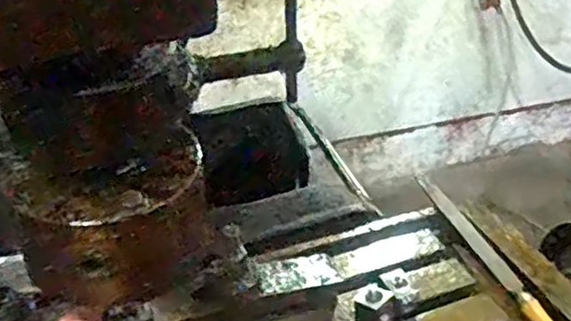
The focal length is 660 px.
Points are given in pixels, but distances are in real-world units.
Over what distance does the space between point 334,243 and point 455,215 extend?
13.3 centimetres

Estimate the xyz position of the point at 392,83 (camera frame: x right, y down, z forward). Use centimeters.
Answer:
(33.4, -24.2, 205.5)

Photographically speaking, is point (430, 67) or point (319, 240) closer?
point (319, 240)

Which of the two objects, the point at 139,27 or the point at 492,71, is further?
the point at 492,71

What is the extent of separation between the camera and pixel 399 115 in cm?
213.7

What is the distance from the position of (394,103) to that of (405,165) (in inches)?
10.40

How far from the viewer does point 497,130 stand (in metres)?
2.398

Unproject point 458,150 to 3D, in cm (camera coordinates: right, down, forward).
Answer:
(61.9, -3.4, 232.9)

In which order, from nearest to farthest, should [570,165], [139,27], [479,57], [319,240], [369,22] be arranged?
1. [139,27]
2. [319,240]
3. [369,22]
4. [479,57]
5. [570,165]

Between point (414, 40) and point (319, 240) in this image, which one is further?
point (414, 40)

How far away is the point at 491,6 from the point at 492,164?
2.252 ft

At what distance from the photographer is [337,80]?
200.1 cm

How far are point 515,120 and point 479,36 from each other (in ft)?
1.694

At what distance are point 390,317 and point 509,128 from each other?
1.988 metres

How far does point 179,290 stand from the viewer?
1.783 feet

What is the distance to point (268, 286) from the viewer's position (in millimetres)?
562

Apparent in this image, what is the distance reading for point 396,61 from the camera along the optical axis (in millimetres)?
2003

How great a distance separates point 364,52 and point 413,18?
0.174 metres

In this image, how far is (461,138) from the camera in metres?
2.277

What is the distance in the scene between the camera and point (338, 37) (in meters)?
1.908

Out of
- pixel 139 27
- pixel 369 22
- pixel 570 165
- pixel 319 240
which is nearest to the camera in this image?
pixel 139 27

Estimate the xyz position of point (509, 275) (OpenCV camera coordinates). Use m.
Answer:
(0.213, 0.110, 0.616)

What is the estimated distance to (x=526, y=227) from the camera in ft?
7.396
